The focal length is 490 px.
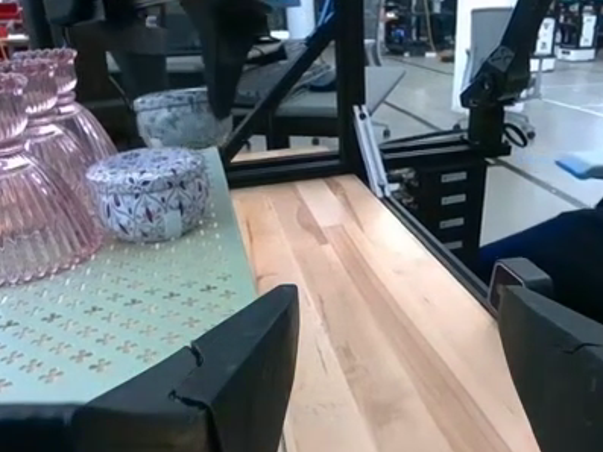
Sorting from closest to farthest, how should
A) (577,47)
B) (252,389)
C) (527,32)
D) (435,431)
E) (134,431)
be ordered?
(134,431) < (252,389) < (435,431) < (527,32) < (577,47)

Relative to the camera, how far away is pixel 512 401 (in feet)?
1.137

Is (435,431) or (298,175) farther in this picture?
(298,175)

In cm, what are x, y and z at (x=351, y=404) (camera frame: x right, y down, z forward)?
(3.6, 12.8, 35.1)

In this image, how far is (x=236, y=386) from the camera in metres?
0.068

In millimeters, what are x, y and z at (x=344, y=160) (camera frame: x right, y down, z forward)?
(70, -107, 793)

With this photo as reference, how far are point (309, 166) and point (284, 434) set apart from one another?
1.730 feet

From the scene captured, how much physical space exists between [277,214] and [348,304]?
240 mm

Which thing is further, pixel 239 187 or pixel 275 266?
pixel 239 187

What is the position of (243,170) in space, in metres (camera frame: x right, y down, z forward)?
(-0.089, -0.087, 0.791)

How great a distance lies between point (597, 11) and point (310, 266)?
5294 millimetres

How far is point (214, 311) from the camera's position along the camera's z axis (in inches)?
8.75

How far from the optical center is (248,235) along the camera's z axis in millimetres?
618

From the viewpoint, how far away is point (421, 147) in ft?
2.677

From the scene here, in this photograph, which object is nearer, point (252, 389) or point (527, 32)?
point (252, 389)

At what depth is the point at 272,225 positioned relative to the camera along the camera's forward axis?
64.7 cm

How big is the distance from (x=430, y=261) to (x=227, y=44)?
335 mm

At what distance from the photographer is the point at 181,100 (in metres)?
0.363

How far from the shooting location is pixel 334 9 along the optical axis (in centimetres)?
65.0

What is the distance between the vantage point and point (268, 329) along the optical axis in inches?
3.26

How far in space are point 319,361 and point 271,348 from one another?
1.069 ft

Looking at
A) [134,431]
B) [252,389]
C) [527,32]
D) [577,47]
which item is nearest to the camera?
[134,431]

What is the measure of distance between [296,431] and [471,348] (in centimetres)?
16.7
